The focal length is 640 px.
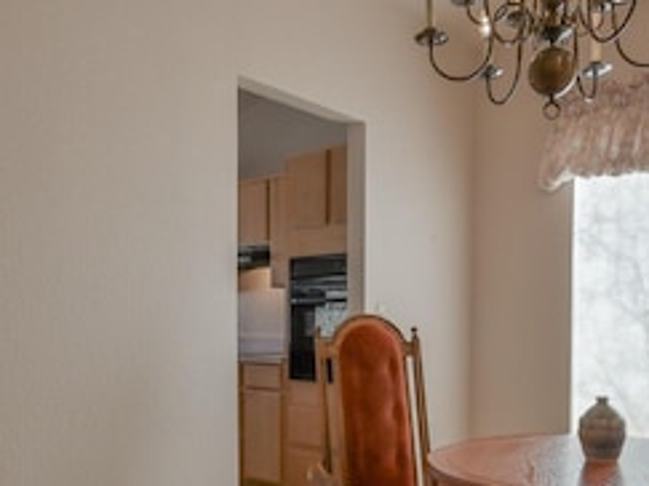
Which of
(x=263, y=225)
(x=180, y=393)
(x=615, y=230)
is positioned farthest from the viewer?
(x=263, y=225)

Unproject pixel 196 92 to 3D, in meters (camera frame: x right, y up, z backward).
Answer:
(-0.46, 0.52, -2.56)

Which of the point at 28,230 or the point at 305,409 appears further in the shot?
the point at 305,409

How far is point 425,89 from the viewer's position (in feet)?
11.9

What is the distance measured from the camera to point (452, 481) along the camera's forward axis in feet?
4.66

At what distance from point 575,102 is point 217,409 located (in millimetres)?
2378

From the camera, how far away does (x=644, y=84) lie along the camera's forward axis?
3.16m

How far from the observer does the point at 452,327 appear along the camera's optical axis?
3655 millimetres

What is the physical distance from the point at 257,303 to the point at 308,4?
2362 millimetres

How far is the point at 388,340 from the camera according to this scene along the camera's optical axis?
230 cm

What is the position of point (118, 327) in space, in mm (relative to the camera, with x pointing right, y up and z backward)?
(-701, -313, -2248)

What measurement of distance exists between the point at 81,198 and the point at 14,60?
1.42 ft

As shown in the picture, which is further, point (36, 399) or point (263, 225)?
point (263, 225)

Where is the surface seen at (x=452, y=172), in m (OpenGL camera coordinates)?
(0.75, 0.36, -3.77)

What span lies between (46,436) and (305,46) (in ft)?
6.32

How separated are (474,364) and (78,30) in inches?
103

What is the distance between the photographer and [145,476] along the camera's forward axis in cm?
224

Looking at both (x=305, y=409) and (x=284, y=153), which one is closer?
(x=305, y=409)

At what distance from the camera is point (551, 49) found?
173 cm

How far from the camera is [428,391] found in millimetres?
3429

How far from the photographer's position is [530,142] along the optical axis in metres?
3.69

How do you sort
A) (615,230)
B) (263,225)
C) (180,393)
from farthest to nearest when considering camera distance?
(263,225) > (615,230) > (180,393)

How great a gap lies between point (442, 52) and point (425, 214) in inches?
36.0
